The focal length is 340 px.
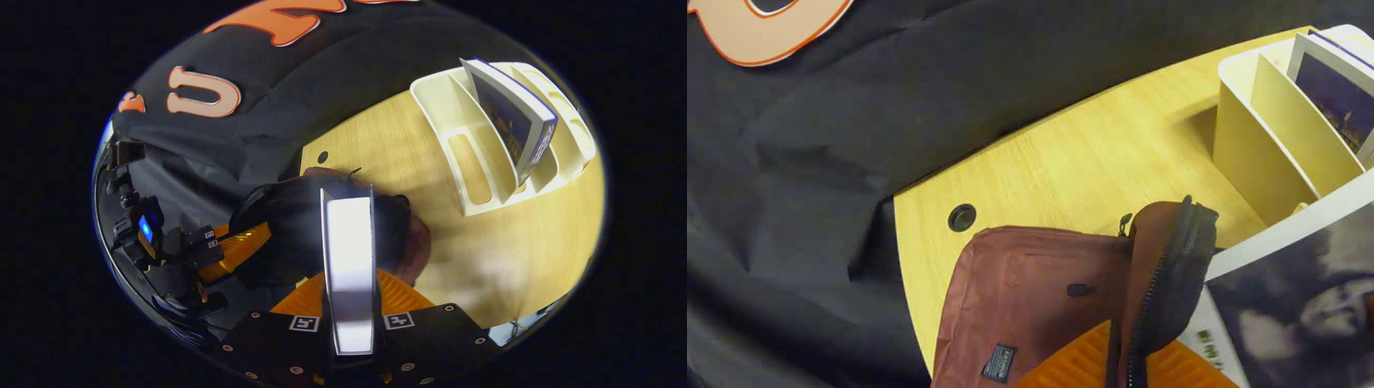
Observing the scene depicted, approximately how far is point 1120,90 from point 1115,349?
0.596 metres

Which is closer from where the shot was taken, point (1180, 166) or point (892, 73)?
point (892, 73)

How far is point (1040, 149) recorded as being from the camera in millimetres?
587

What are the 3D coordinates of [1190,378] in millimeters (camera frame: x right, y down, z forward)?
(48, 70, 83)

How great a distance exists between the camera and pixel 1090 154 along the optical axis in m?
0.547

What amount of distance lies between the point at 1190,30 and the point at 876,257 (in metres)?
0.755

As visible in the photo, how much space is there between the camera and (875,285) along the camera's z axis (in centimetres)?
55.8

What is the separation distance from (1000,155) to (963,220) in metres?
0.153

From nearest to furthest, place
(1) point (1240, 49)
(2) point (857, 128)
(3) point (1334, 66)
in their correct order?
(3) point (1334, 66)
(2) point (857, 128)
(1) point (1240, 49)

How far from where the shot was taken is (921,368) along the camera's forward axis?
509 mm

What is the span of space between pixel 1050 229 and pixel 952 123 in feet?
0.874

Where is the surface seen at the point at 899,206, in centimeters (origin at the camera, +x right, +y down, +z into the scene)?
(-27.0, 2.8, 63.9)

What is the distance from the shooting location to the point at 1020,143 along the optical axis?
612mm

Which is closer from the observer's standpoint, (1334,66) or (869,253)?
(1334,66)

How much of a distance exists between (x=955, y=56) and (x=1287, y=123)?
0.462 metres

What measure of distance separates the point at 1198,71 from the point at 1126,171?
1.055 ft

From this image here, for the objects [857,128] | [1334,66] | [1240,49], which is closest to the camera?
[1334,66]

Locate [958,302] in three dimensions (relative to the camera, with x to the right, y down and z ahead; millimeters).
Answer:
(-94, 147, 382)

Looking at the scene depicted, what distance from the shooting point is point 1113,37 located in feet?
1.508

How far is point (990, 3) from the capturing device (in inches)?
13.67

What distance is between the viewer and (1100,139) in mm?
557

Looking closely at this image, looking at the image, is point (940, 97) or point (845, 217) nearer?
point (940, 97)

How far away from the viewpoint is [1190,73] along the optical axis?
579 millimetres
